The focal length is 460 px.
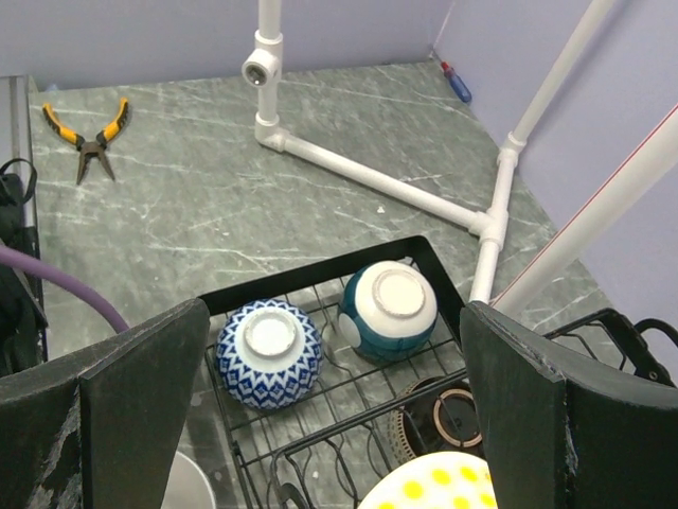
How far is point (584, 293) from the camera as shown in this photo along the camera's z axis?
65.5 cm

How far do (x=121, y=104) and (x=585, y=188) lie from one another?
69.4 cm

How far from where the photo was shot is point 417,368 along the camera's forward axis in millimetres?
534

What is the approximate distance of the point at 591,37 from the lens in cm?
59.1

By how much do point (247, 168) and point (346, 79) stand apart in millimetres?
290

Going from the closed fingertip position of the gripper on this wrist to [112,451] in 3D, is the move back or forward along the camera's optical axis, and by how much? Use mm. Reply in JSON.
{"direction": "back", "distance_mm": 57}

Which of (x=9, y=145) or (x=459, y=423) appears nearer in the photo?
(x=459, y=423)

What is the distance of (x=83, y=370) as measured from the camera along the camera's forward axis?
3.43 inches

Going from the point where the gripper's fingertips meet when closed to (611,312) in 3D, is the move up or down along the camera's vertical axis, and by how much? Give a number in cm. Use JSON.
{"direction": "down", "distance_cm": 2.4}

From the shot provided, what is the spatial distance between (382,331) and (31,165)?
495 mm

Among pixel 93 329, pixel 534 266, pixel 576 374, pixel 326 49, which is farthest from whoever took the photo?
pixel 326 49

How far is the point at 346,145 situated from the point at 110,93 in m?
0.367

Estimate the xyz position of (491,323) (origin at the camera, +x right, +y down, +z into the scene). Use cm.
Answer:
(3.9, 1.8, 11.7)

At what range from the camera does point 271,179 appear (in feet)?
2.179

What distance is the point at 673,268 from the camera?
571mm

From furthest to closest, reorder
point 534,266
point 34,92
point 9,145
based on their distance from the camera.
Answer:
point 34,92
point 9,145
point 534,266

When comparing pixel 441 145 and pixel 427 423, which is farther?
pixel 441 145

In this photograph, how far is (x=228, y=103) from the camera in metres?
0.736

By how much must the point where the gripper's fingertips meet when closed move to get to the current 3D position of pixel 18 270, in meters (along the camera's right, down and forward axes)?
(-0.167, -0.009, 0.095)

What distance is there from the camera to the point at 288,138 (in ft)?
2.222

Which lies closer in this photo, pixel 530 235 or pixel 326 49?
pixel 530 235

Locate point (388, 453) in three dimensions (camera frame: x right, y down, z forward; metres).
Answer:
(0.052, 0.211, 0.486)

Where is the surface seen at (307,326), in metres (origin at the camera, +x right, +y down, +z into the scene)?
(-0.032, 0.074, 0.477)

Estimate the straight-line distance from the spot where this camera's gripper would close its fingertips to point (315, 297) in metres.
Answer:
0.412

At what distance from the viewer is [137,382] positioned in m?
0.103

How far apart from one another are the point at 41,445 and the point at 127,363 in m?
0.027

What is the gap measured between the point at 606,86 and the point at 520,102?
15.4 centimetres
